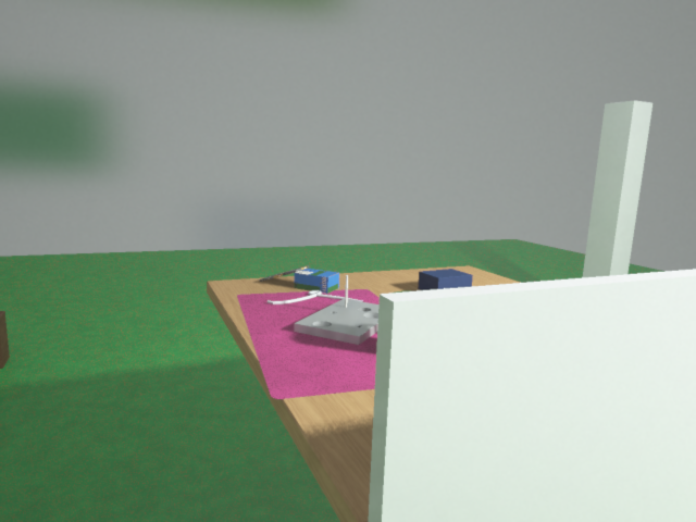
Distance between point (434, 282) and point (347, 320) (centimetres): 32.0
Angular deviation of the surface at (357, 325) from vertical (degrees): 90
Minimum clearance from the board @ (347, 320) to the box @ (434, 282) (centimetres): 18.2
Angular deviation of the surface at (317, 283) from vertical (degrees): 0
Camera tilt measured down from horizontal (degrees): 11
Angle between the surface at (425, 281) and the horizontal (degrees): 89
